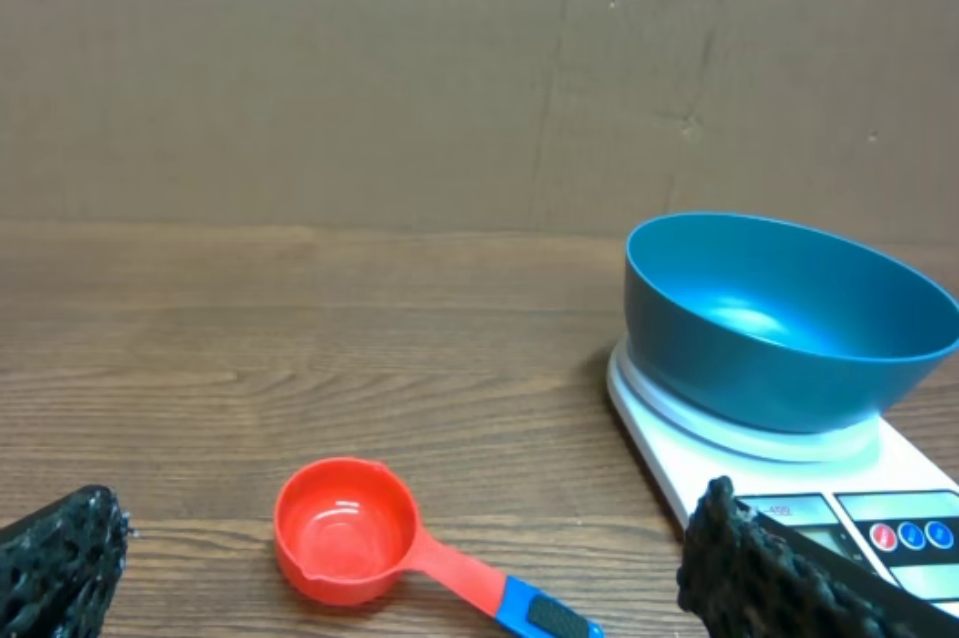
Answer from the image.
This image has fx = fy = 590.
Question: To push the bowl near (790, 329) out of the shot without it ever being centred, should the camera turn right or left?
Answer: left

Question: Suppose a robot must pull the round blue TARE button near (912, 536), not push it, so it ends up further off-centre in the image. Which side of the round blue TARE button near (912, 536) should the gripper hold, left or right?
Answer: right

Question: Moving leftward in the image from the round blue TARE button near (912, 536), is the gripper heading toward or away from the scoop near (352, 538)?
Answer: toward

